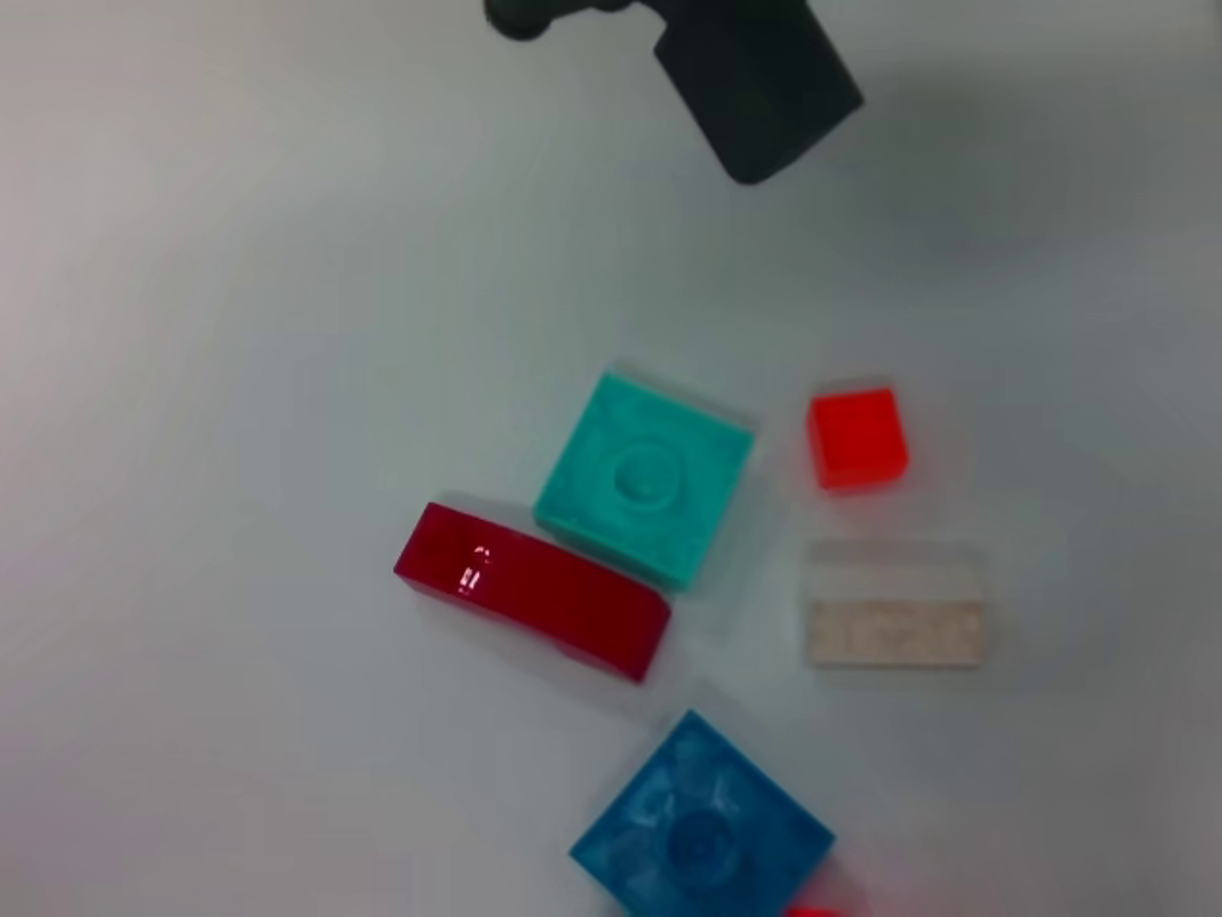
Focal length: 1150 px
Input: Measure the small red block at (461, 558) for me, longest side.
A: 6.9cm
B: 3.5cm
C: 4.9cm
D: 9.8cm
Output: C
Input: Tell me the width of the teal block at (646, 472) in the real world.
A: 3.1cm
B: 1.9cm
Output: A
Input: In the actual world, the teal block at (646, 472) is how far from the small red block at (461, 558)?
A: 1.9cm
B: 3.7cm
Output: B
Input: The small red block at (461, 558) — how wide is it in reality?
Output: 1.5cm
